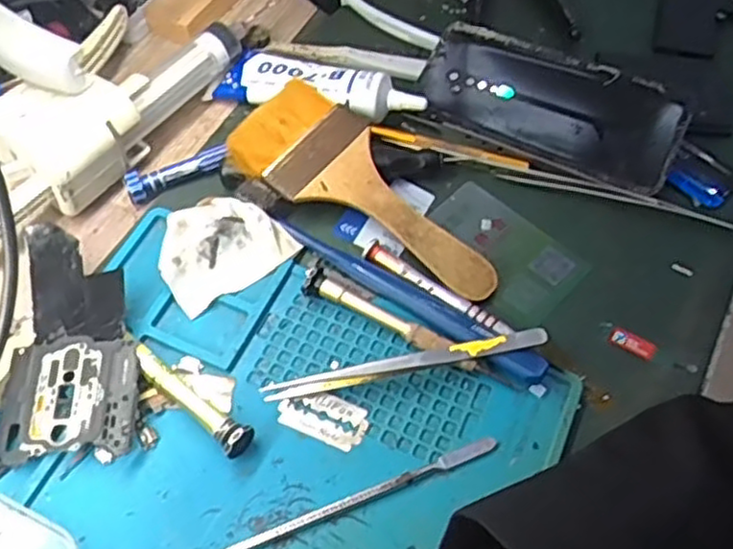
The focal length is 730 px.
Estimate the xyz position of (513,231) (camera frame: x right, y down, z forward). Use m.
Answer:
(0.081, -0.024, 0.404)

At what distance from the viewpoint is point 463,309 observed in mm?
370

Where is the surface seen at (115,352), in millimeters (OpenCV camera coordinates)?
(-119, 37, 347)

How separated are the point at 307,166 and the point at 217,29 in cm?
11.5

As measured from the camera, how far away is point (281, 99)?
41.6 cm

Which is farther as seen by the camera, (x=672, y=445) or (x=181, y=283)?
(x=181, y=283)

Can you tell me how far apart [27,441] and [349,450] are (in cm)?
14.7

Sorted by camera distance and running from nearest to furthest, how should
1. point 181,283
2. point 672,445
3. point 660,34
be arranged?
point 672,445, point 181,283, point 660,34

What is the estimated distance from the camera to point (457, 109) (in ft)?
1.460

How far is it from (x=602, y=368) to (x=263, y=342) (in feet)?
0.553

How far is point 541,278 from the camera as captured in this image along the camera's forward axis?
388 mm

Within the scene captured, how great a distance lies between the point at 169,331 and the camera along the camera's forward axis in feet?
1.213

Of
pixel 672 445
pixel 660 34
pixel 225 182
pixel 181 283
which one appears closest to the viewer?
pixel 672 445

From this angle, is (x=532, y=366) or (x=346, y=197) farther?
(x=346, y=197)

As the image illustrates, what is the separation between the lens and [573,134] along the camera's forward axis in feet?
1.399

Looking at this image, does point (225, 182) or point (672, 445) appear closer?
point (672, 445)

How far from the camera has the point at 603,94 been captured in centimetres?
43.5

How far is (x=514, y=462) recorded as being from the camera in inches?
13.08

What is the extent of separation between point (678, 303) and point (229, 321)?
22.9cm

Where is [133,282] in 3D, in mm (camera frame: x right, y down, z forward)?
(-120, 4, 379)

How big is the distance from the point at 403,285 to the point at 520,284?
0.207ft

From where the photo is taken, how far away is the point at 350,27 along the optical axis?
49.9cm

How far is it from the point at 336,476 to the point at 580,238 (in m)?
0.182
